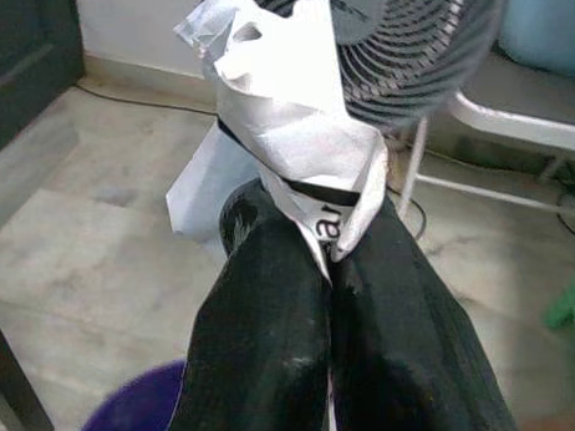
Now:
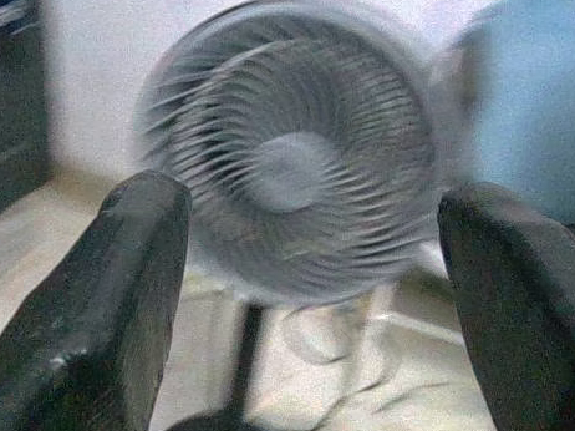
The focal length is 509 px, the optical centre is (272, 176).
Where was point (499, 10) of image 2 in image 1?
out of view
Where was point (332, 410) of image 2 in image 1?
hidden
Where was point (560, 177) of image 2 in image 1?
out of view
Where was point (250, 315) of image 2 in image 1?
hidden
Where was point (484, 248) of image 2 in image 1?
on the gripper
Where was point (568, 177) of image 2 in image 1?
out of view
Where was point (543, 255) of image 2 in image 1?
on the gripper
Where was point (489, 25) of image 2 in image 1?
out of view
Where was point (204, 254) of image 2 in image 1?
hidden
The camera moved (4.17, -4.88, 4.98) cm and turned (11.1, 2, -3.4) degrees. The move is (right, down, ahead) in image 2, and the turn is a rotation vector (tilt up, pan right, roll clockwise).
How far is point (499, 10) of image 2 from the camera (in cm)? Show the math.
Match in image 1: out of view, so can't triangulate
Depth by eye ≈ 94.6 cm
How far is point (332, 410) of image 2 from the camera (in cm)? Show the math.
Match in image 1: hidden, so can't triangulate
Depth by eye ≈ 93.4 cm
